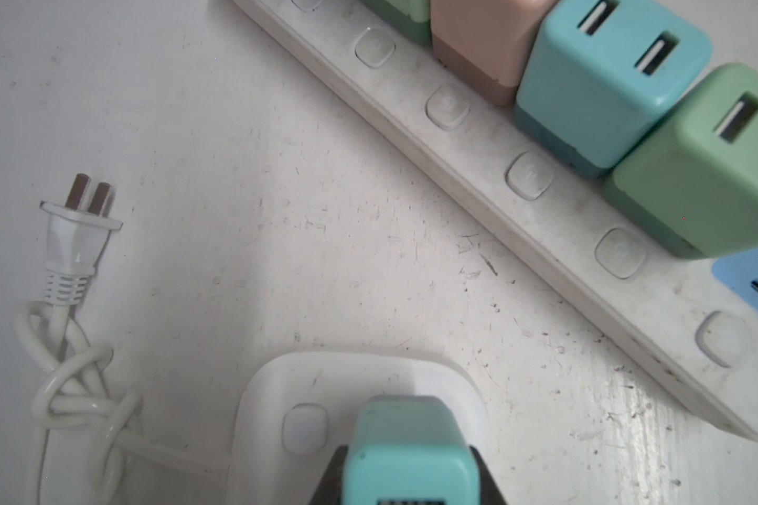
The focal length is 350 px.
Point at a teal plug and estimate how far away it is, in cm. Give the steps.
Pixel: (409, 478)
Edges: (342, 489), (479, 489)
Apparent span = 479 − 342 = 137 px
Real span ≈ 2.6 cm
Depth = focal length × real span / apparent span = 350 × 2.6 / 137 = 6.6 cm
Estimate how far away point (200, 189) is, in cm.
18.6
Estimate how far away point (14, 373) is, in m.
0.184
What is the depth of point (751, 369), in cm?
11.7
